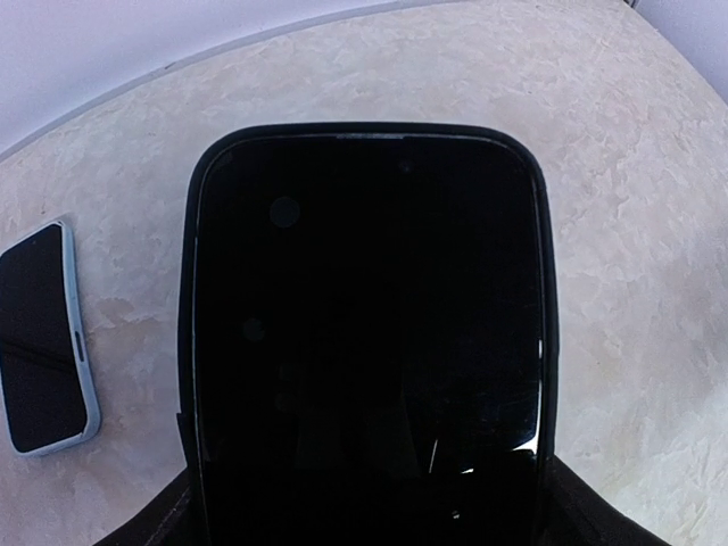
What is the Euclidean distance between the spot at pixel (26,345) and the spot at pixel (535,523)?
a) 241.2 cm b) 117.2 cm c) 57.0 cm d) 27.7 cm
d) 27.7 cm
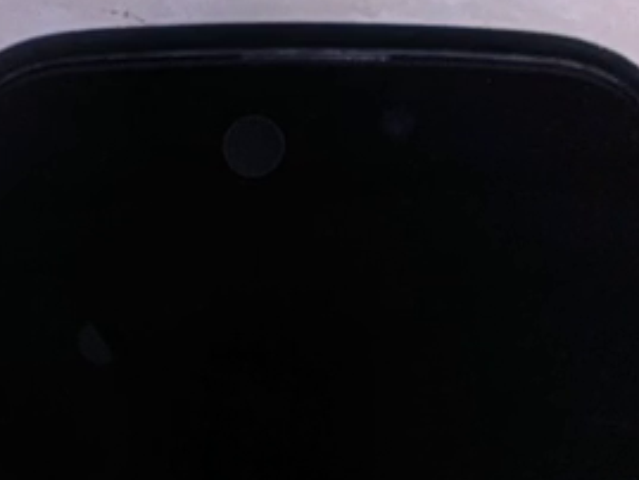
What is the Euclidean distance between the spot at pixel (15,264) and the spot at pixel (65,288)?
0.5 cm
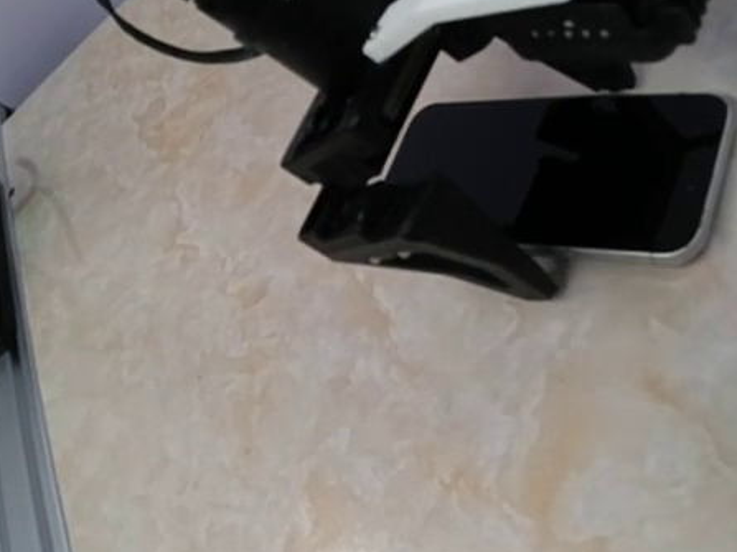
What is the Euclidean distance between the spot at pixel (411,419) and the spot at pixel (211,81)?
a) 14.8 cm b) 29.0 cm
b) 29.0 cm
